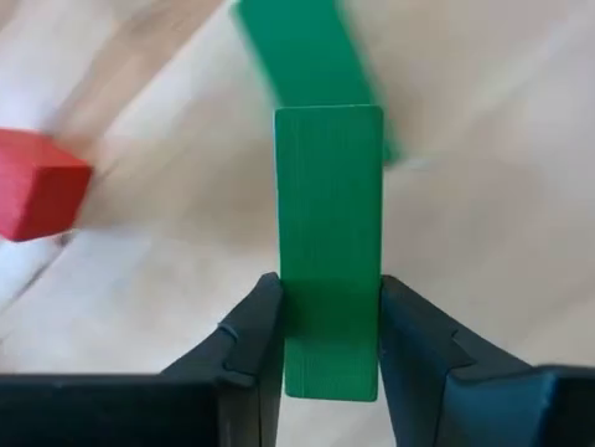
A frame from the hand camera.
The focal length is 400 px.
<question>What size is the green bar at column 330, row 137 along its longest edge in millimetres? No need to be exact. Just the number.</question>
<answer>70</answer>
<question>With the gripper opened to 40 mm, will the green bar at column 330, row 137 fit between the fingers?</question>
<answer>Yes.</answer>
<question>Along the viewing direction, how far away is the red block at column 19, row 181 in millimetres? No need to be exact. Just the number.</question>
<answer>130</answer>
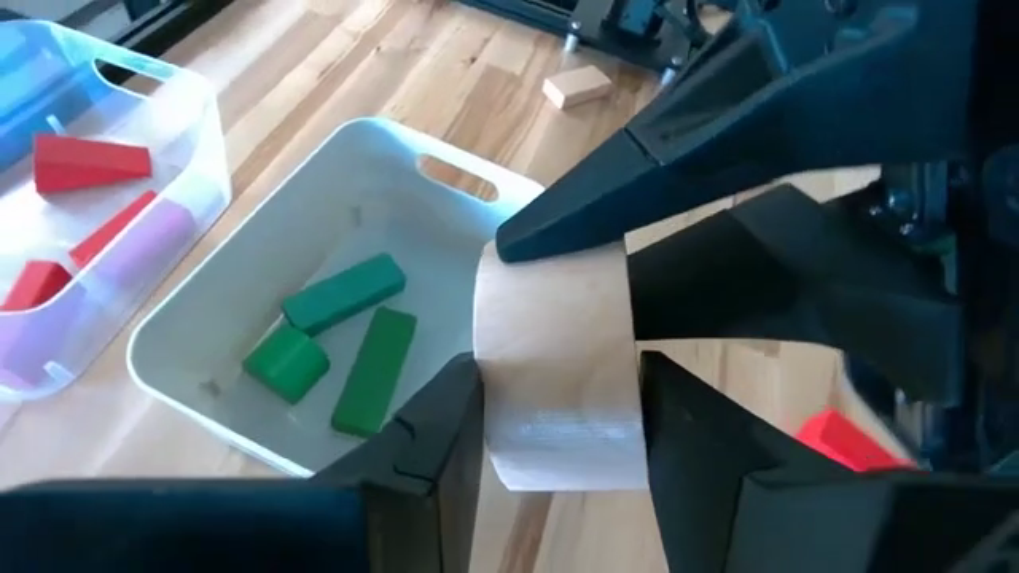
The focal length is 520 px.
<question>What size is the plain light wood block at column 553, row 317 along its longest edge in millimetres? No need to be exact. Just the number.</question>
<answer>45</answer>
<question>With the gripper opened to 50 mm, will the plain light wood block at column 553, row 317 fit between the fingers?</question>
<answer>Yes.</answer>
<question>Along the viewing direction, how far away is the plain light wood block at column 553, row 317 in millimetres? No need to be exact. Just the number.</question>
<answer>98</answer>
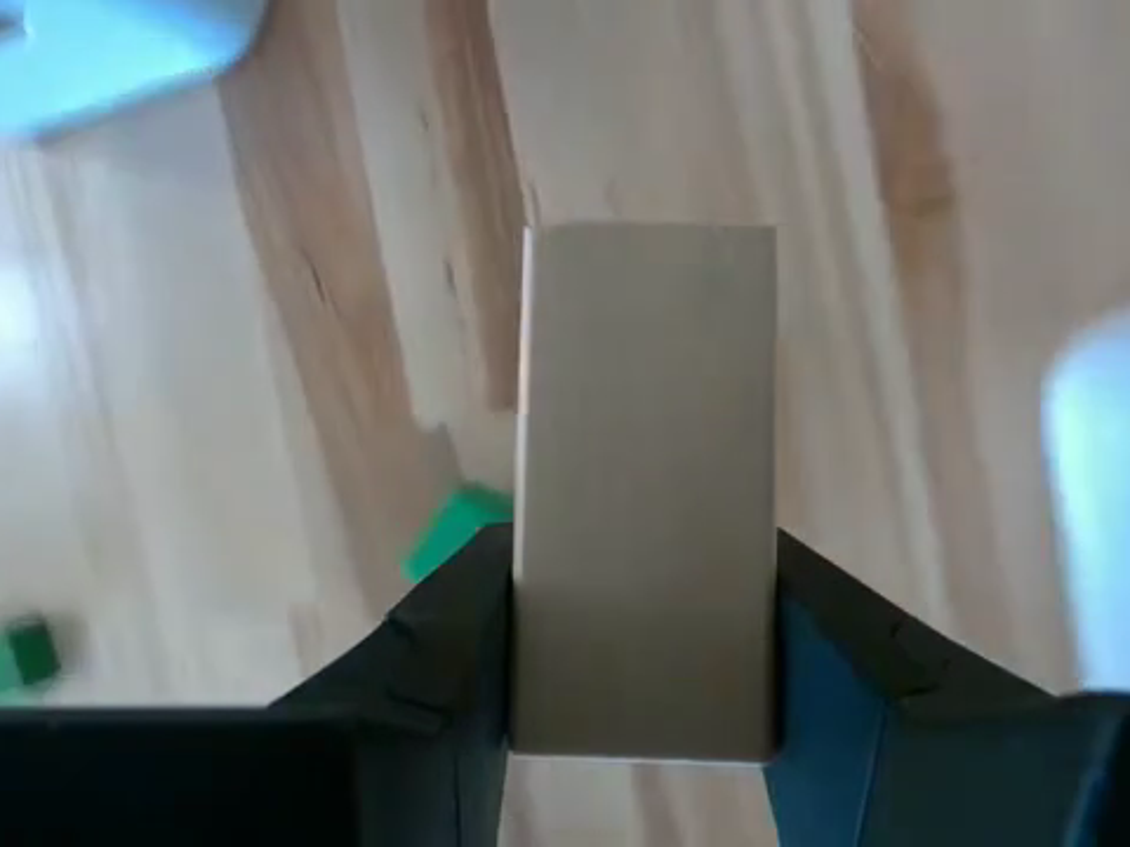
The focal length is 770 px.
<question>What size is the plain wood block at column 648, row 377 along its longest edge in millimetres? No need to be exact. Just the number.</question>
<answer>60</answer>
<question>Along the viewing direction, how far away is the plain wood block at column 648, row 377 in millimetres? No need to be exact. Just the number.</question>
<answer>87</answer>
